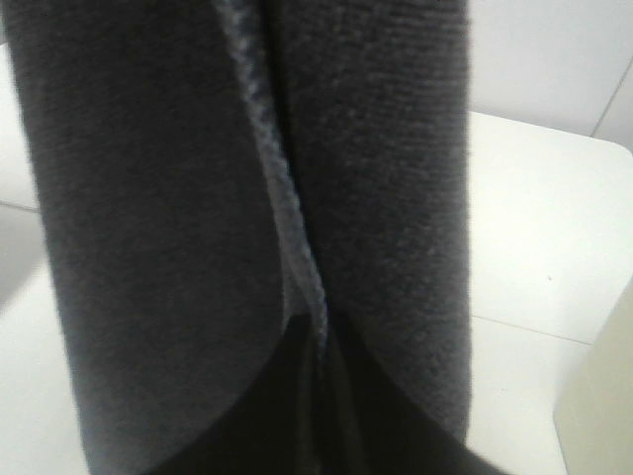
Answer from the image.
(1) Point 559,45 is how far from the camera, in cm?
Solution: Estimated at 78.5cm.
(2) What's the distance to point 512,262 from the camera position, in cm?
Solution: That's 55.8cm.
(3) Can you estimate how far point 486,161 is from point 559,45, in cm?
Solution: Straight line: 23.1cm.
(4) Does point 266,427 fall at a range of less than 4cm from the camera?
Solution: No.
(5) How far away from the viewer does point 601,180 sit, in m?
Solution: It's about 0.761m away.
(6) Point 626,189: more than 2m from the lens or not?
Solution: No.
